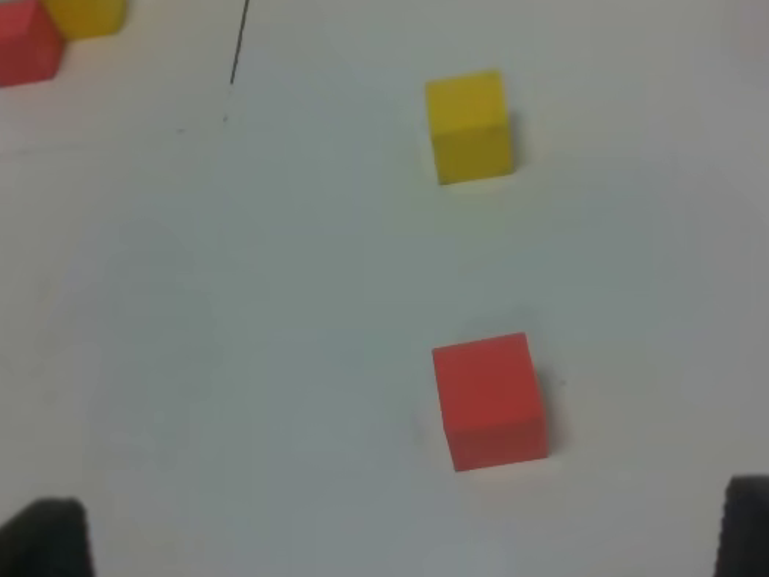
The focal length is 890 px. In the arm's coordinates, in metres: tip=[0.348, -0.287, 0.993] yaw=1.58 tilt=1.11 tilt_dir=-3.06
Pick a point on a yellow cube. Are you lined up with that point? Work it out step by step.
Yellow cube: at (468, 126)
Where the gripper would land if lowered vertically: below the picture
Offset right in the picture: about 0.034 m
Offset up in the picture: about 0.309 m
Picture right, in the arm's axes = (cos(yaw), sin(yaw)) = (cos(1.58), sin(1.58)) = (-0.009, 1.000)
Picture up, in the arm's axes = (-sin(yaw), cos(yaw)) = (-1.000, -0.009)
Move = offset right * picture right + offset up * picture up = 0.034 * (-0.009, 1.000) + 0.309 * (-1.000, -0.009) = (-0.309, 0.031) m
Target = tip + move = (0.348, -0.287) + (-0.309, 0.031) = (0.039, -0.256) m
Length of the move = sqrt((-0.309)^2 + 0.031^2) = 0.311 m
Lined up (within 0.02 m)? 0.311 >= 0.02, so no
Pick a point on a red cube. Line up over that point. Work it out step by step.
Red cube: at (487, 401)
Where the gripper would land if lowered vertically: below the picture
Offset right in the picture: about 0.025 m
Offset up in the picture: about 0.152 m
Picture right, in the arm's axes = (cos(yaw), sin(yaw)) = (cos(1.58), sin(1.58)) = (-0.009, 1.000)
Picture up, in the arm's axes = (-sin(yaw), cos(yaw)) = (-1.000, -0.009)
Move = offset right * picture right + offset up * picture up = 0.025 * (-0.009, 1.000) + 0.152 * (-1.000, -0.009) = (-0.152, 0.024) m
Target = tip + move = (0.348, -0.287) + (-0.152, 0.024) = (0.196, -0.263) m
Length of the move = sqrt((-0.152)^2 + 0.024^2) = 0.154 m
Lined up before moving (within 0.02 m)? 0.154 >= 0.02, so no
